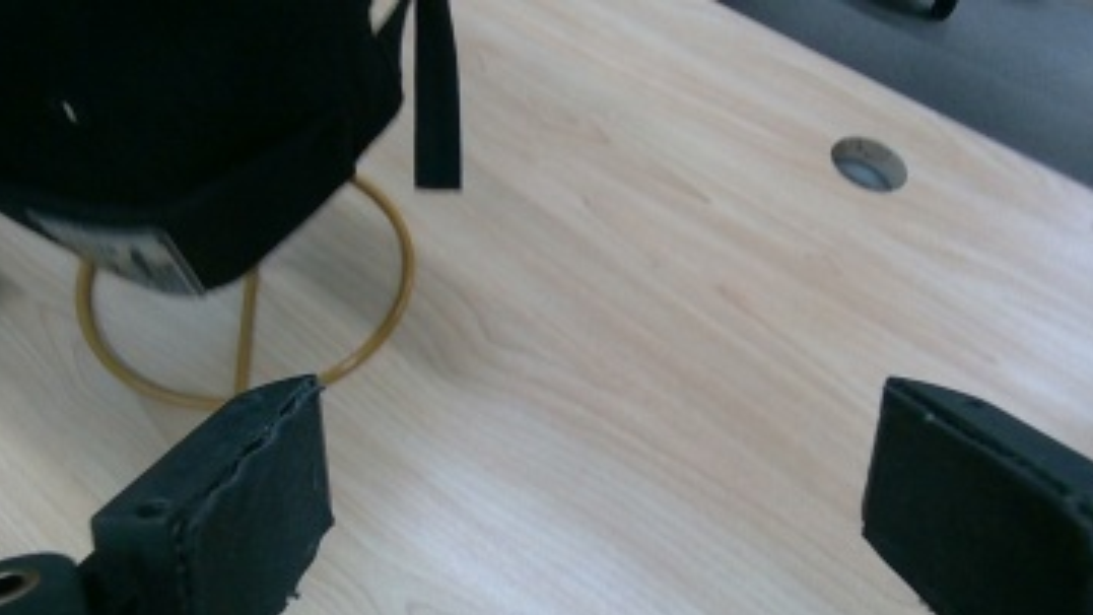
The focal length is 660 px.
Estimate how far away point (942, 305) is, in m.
0.366
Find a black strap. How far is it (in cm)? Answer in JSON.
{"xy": [436, 92], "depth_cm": 22.3}
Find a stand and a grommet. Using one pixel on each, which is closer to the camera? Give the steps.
Stand: at (248, 327), depth ≈ 31.3 cm
Grommet: at (869, 162), depth ≈ 42.1 cm
Compare the depths: 31.3 < 42.1
Closer: stand
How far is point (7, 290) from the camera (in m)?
0.310
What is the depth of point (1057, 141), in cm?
143.8
